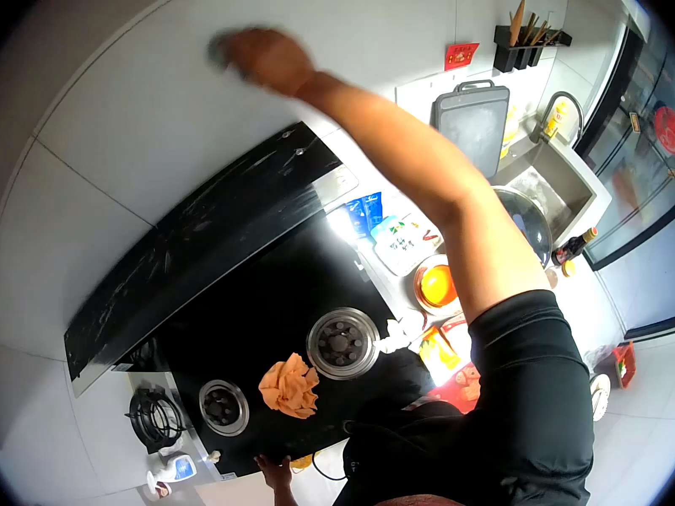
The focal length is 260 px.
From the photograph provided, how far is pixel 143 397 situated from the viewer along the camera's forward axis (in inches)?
27.68

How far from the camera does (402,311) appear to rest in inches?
29.31

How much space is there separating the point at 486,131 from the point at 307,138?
24.88 inches

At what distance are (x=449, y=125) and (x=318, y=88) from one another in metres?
0.516

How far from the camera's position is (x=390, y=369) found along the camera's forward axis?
719 millimetres

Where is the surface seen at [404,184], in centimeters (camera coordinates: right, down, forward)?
(7.6, -7.8, 28.0)

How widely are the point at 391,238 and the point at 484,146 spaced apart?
462mm

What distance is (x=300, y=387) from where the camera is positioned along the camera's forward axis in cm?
68.7

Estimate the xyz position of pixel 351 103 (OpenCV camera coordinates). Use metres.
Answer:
(0.018, -0.183, 0.279)

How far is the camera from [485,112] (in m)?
0.617

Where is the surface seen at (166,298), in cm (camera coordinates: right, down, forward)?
(-28.5, 7.4, 35.8)

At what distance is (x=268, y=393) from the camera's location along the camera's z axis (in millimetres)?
664

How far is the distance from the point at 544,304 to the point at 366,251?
652mm

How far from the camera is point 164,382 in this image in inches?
32.17

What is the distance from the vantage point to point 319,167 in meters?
0.391

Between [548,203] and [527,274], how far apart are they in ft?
3.922

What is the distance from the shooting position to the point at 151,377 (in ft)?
2.733
